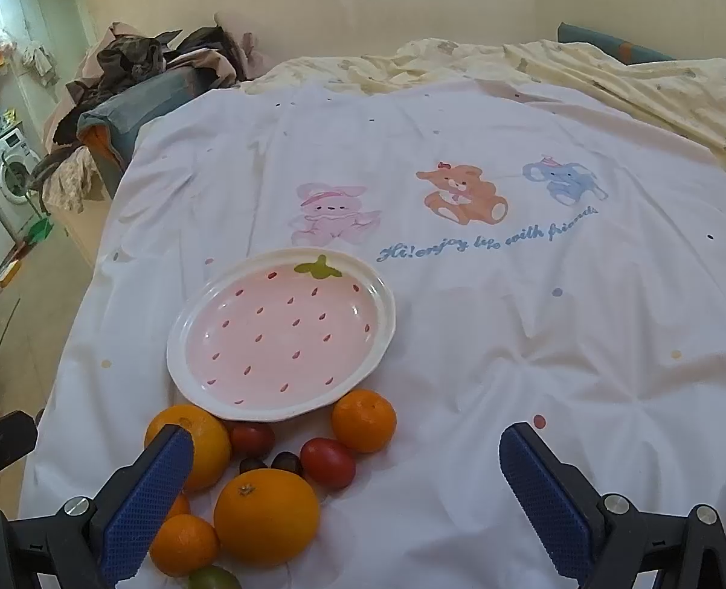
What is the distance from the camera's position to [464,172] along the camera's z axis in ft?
1.57

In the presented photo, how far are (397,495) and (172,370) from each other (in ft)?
0.64

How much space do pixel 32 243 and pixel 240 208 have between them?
8.093 feet

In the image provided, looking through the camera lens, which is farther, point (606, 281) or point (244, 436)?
point (606, 281)

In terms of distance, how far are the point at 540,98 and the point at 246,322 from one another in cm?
80.2

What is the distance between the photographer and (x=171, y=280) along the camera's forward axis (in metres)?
0.37

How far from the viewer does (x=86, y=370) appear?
0.905ft

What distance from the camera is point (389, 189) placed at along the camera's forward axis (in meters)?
0.47

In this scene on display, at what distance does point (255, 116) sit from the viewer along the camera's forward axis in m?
0.73

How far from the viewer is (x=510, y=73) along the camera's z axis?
889 millimetres

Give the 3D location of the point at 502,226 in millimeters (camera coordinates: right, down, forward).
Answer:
(156, -78, 393)

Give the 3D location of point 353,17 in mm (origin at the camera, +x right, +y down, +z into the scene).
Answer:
(-26, -1219, 1304)

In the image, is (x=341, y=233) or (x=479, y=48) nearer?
(x=341, y=233)

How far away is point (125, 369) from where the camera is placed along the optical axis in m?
0.28

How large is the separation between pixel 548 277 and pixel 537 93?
66.2 cm

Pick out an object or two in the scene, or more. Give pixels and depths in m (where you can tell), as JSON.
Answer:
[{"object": "yellowish quilt", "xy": [694, 95]}, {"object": "green tomato", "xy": [215, 588], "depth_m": 0.147}, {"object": "pink strawberry-pattern plate", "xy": [193, 312], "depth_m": 0.328}, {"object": "white bedspread", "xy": [543, 343], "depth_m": 0.278}]

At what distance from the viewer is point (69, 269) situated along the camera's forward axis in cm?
141.5

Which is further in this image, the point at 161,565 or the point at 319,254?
the point at 319,254
